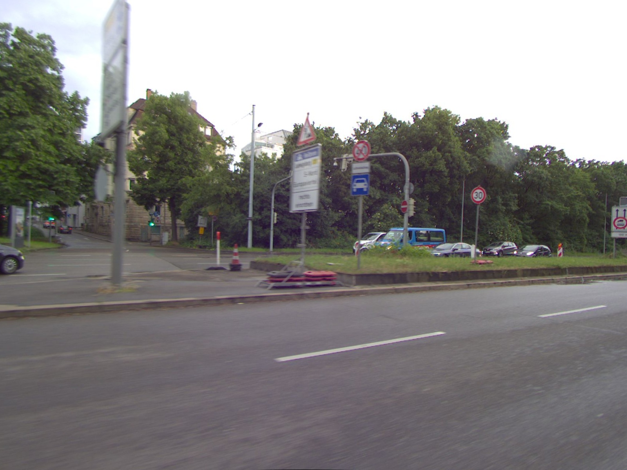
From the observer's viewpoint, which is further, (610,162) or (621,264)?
(610,162)

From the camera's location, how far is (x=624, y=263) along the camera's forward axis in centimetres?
2144

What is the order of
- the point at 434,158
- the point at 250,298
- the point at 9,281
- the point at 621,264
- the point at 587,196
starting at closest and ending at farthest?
the point at 250,298 → the point at 9,281 → the point at 621,264 → the point at 434,158 → the point at 587,196

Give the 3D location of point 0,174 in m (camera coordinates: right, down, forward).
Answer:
(-24.68, -4.61, 29.98)

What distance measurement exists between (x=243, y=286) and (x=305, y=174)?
10.3ft

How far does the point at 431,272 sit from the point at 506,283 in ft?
10.3

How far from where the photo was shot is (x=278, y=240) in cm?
3550

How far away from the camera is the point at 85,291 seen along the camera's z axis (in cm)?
757

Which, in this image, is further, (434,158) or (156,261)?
(434,158)

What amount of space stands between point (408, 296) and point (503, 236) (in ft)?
146

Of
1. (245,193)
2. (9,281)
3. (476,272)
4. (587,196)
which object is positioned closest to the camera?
(9,281)

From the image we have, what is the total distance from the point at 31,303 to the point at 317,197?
610cm

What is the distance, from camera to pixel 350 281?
10719 mm

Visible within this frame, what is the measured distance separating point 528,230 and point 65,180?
55.1 metres

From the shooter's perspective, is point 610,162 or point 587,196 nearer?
point 587,196

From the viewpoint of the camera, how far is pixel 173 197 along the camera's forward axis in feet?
139

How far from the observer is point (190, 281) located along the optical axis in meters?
10.0

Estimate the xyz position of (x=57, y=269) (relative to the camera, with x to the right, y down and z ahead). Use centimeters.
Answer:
(-901, 117, 1339)

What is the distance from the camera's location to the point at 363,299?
8.95 meters

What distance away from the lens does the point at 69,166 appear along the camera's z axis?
1246 inches

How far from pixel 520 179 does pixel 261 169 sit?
136ft

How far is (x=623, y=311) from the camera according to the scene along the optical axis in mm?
8496

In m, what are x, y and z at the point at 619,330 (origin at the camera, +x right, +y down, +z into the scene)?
(5.12, 1.54, 6.56)
